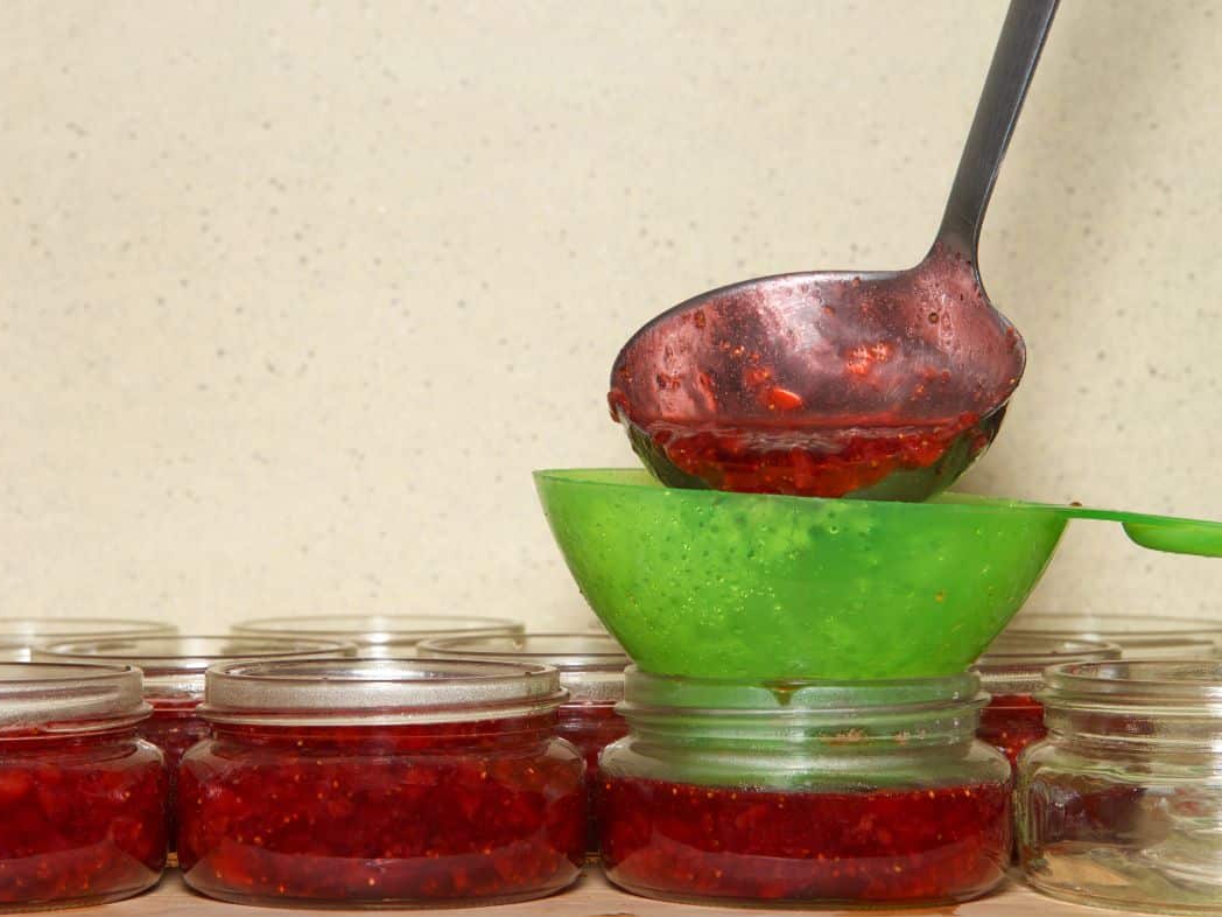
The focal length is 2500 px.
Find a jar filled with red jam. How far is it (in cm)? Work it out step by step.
Pixel: (380, 784)
Edges: (178, 786), (581, 784)
Apparent size = √((581 − 178)² + (786 − 784)²) = 403 px
True size ≈ 9.2 cm
Depth = focal length × true size ÷ apparent size = 2500 × 9.2 ÷ 403 = 57.1 cm
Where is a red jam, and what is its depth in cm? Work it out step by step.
Pixel: (805, 844)
Edges: (604, 839), (1006, 847)
Apparent size = √((1006 − 604)² + (847 − 839)²) = 402 px
True size ≈ 9.0 cm
Depth = focal length × true size ÷ apparent size = 2500 × 9.0 ÷ 402 = 56.0 cm
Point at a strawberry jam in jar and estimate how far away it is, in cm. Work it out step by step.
Pixel: (803, 793)
Edges: (602, 788), (1008, 797)
Apparent size = √((1008 − 602)² + (797 − 788)²) = 406 px
True size ≈ 9.2 cm
Depth = focal length × true size ÷ apparent size = 2500 × 9.2 ÷ 406 = 56.7 cm
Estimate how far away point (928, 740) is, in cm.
57.3
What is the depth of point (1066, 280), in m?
0.759
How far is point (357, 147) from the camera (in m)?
0.755
